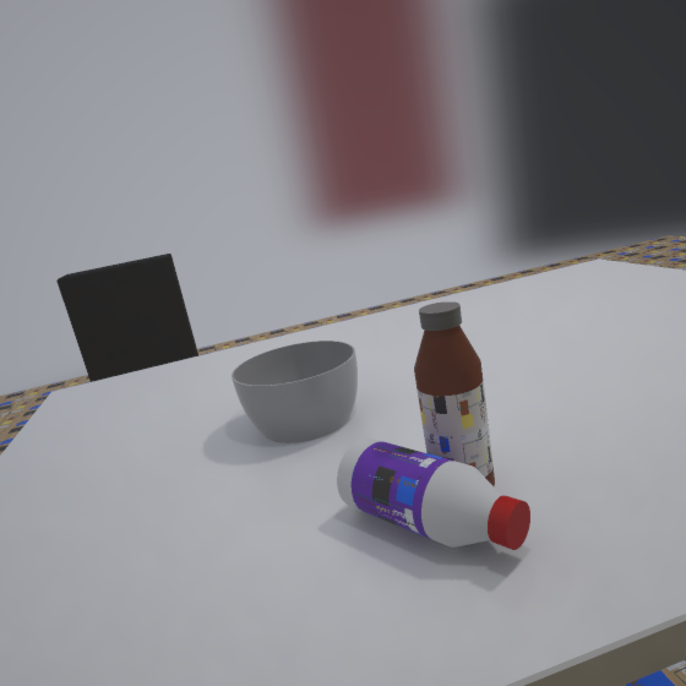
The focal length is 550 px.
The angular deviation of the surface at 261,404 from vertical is 6°.
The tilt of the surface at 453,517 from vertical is 17°.
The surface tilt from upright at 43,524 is 90°.
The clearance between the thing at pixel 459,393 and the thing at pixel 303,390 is 12.8 centimeters.
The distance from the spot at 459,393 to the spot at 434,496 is 7.8 centimeters.
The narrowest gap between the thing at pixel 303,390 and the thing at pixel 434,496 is 11.1 centimeters.
